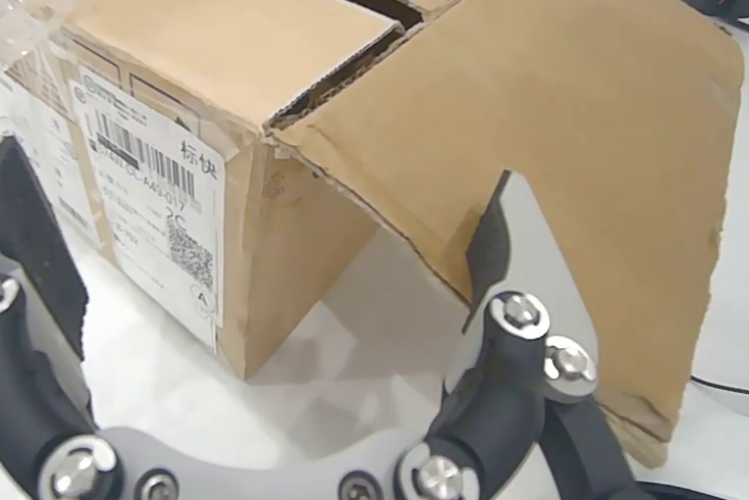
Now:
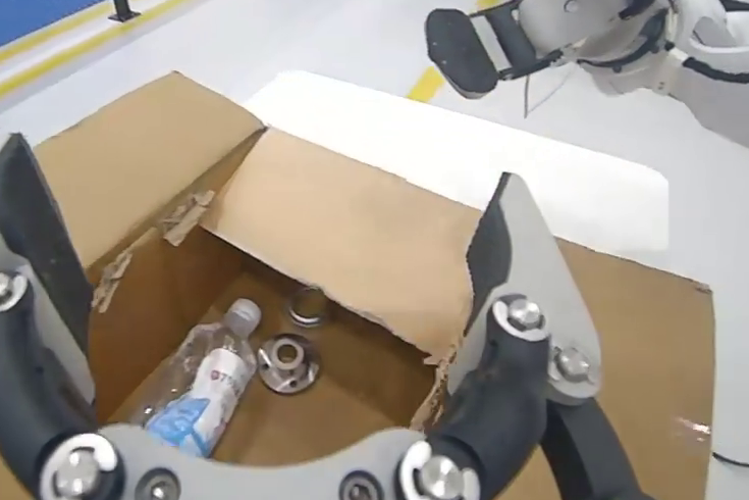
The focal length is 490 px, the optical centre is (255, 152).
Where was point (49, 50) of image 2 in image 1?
out of view
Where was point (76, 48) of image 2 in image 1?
out of view
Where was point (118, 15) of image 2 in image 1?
out of view
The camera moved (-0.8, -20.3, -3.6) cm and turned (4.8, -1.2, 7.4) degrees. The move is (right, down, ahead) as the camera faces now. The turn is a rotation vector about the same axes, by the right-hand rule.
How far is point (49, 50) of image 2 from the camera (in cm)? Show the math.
Same point in image 1: out of view, so can't triangulate
Depth ~ 235.7 cm
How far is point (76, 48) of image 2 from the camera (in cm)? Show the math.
Same point in image 1: out of view, so can't triangulate
Depth ~ 238.2 cm
